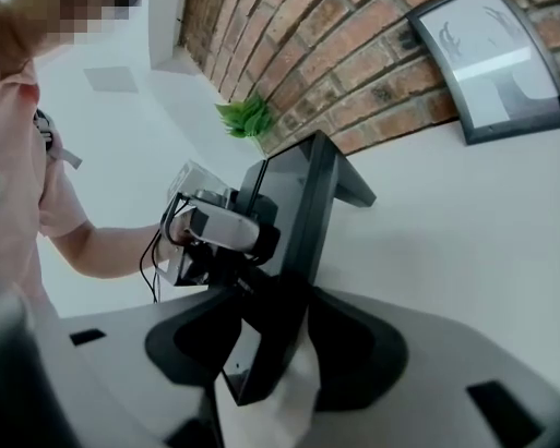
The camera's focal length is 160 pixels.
> Less than 110 centimeters from the camera: is that where the spot at pixel 224,165 is? Answer yes or no.
yes
> Measure the straight-line distance from the spot at pixel 203,178 to the spot at pixel 135,143. In centimetres, please. A rough figure will do. Tell me briefly.
Estimated: 60 centimeters.
> Which has the lower depth value, the spot at pixel 135,143 or the spot at pixel 305,125? Tell me briefly.
The spot at pixel 305,125 is closer to the camera.
> Tell me how far into the scene the spot at pixel 323,110 sits, measured from the camera. In centimetres, please. A rough figure will do. Tell me briefly.
That's 32 centimeters.
> What's the camera's distance to the spot at pixel 203,178? In centimetres, please. A rough figure will do. Tell me briefly.
It's roughly 17 centimeters from the lens.
> Find the distance between the spot at pixel 338,254 and the camera. In centimetres, please. A rough figure will do. Tell me briefly.
Roughly 28 centimeters from the viewpoint.
